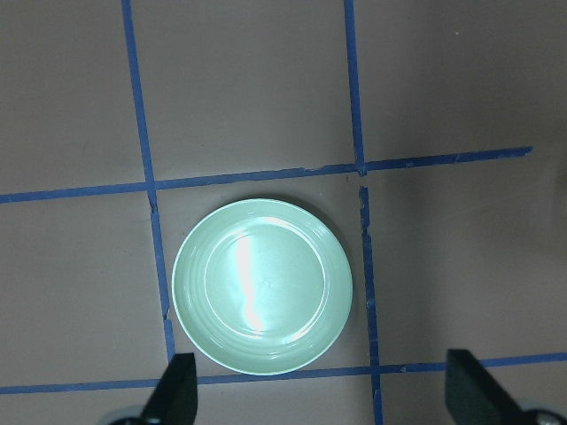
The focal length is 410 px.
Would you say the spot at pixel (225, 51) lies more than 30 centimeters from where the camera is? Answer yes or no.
Yes.
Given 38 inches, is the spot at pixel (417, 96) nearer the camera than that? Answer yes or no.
Yes.
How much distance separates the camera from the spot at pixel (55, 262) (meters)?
It's roughly 0.493 meters from the lens.
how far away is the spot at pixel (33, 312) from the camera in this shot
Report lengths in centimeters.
I'd say 50.3 centimeters.
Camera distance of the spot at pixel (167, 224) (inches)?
19.0 inches, roughly.
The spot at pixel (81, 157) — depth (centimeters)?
Looks like 47.6 centimeters.
